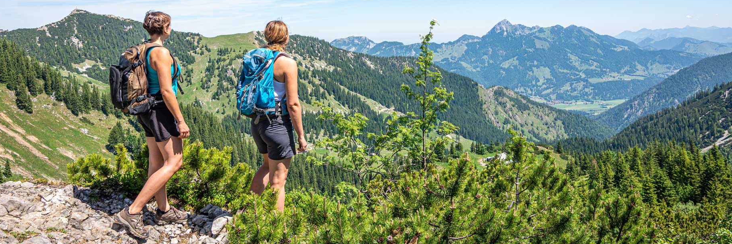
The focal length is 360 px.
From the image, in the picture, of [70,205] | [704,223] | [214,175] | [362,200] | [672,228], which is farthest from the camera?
[704,223]

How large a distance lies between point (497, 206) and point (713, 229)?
2708cm

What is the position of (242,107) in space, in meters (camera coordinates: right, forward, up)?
(-2.01, 5.93, 0.24)

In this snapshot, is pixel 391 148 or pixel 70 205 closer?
pixel 70 205

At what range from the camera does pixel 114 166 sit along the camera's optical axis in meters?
8.25

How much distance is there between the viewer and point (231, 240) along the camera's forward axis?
413 cm

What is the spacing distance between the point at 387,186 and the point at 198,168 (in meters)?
5.17

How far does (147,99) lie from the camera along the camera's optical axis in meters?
5.68

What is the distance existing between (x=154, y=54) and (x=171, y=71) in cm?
38

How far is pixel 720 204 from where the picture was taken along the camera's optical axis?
50363 millimetres

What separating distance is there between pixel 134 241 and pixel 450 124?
12214 millimetres

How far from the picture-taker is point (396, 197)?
5.35 m

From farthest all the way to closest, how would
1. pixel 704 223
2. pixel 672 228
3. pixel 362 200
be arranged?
pixel 704 223, pixel 672 228, pixel 362 200

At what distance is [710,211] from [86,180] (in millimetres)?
54312

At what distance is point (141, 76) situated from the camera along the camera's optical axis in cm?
564

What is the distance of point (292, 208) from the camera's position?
477 centimetres

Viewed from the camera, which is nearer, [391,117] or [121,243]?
[121,243]

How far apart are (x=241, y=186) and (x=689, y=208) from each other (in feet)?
246

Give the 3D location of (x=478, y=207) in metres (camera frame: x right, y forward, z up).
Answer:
(1.66, 5.30, -1.26)

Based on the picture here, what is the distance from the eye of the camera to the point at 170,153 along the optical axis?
20.0 feet

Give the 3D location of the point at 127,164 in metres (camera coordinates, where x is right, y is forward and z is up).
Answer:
(-5.47, 8.35, -0.99)

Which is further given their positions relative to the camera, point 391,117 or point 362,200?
point 391,117

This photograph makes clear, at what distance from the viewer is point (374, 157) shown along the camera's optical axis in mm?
14282
